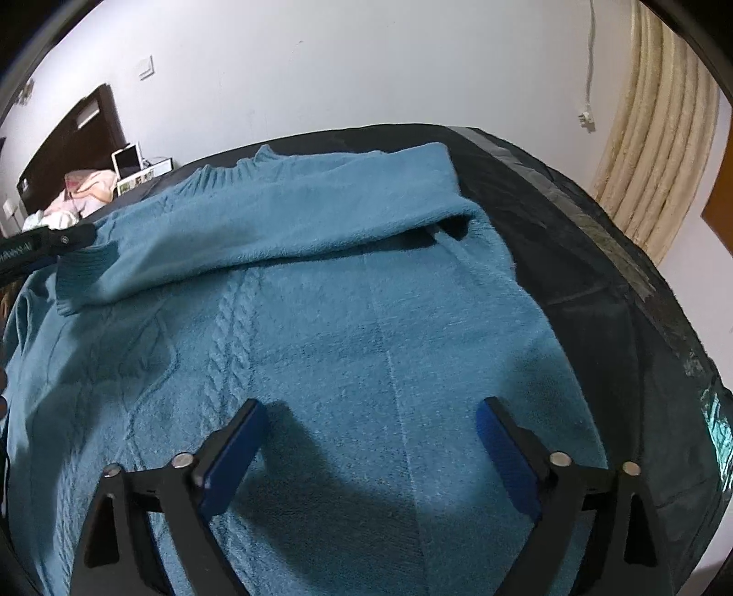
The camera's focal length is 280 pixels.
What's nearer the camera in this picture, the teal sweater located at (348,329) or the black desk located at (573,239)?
teal sweater
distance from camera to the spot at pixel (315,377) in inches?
4.8
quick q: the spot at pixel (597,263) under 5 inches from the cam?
no
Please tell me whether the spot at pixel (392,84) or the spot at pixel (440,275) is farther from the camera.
spot at pixel (392,84)
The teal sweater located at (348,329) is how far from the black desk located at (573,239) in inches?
8.5
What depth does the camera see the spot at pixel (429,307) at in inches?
5.5
